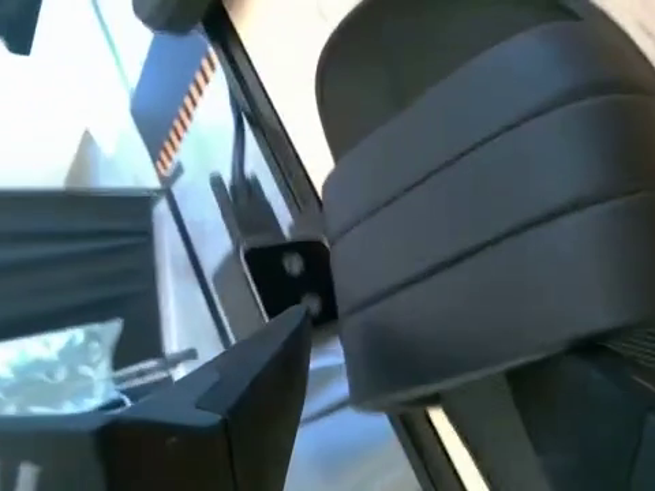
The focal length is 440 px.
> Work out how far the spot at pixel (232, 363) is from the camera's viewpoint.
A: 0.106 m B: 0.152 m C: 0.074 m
C: 0.074 m
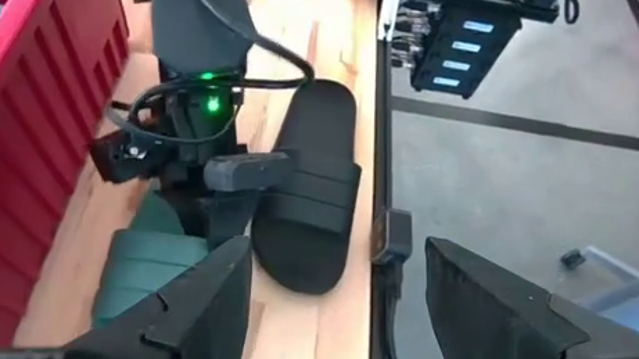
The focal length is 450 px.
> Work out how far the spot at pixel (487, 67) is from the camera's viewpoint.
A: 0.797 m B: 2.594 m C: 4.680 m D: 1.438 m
A: 0.797 m
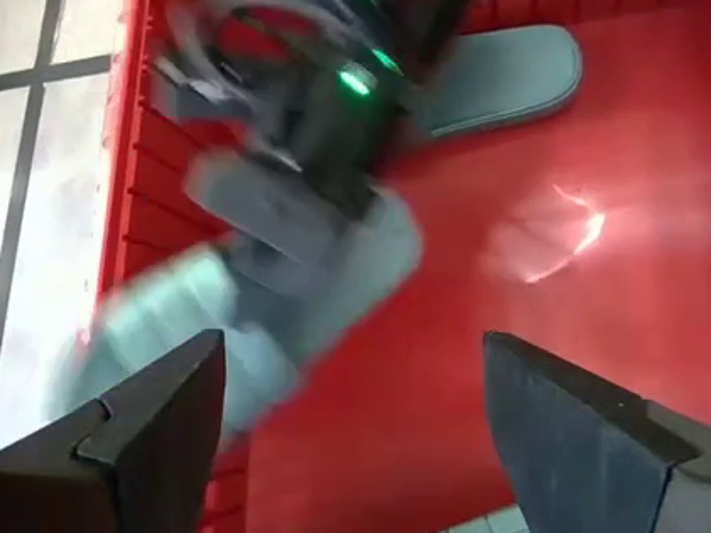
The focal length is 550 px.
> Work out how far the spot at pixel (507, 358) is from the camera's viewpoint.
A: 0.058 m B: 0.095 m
B: 0.095 m
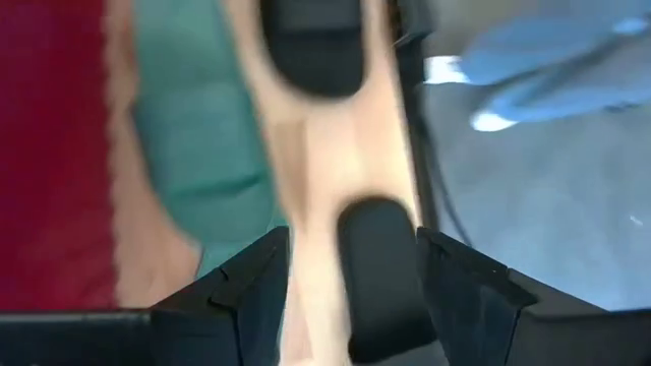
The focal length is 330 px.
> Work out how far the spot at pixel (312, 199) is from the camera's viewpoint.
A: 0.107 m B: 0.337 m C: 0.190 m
B: 0.337 m
